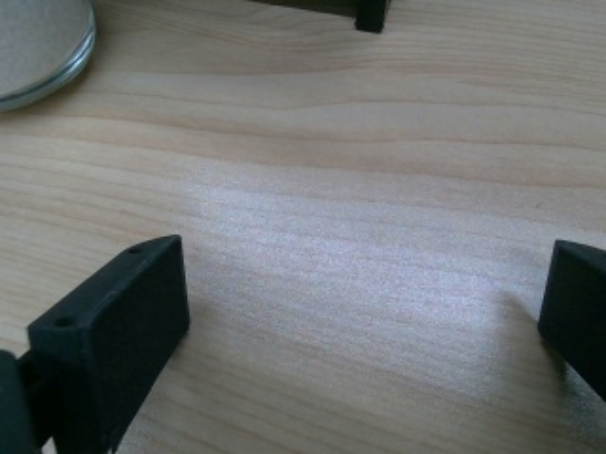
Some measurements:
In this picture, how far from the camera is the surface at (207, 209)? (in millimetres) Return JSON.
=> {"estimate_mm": 121}
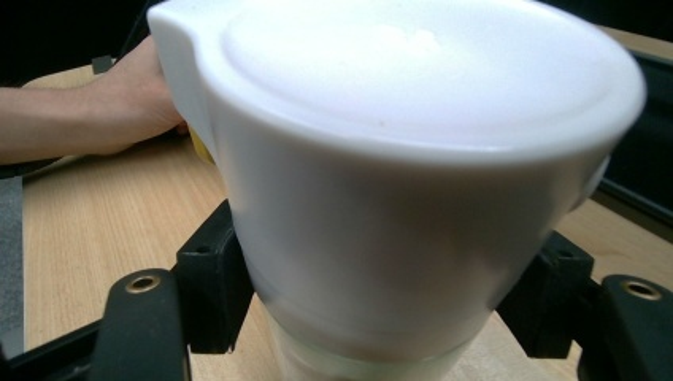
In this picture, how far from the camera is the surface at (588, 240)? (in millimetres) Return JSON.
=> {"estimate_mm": 163}
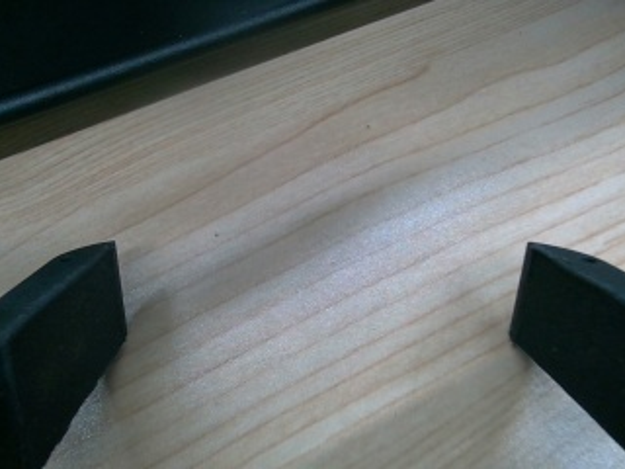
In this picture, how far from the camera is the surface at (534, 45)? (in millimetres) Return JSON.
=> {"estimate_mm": 174}
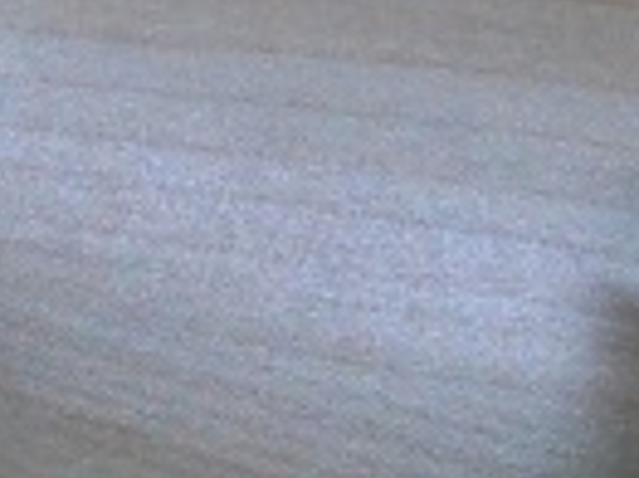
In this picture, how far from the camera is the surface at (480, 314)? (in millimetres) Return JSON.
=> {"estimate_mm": 108}
